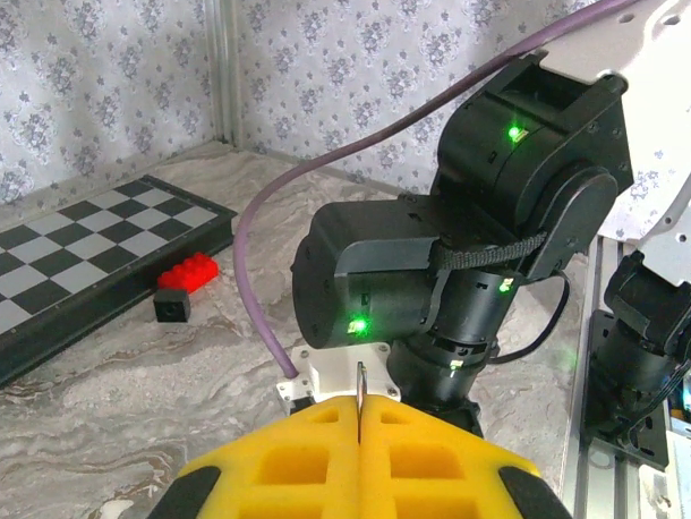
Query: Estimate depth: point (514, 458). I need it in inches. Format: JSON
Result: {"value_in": 2.6}
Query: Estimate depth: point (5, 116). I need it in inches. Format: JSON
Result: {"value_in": 22.8}
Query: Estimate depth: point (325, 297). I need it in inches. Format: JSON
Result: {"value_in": 8.2}
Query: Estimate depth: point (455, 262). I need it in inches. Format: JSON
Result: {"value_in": 8.0}
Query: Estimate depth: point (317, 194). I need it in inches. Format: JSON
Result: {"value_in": 29.2}
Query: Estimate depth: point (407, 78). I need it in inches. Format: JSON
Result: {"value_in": 29.0}
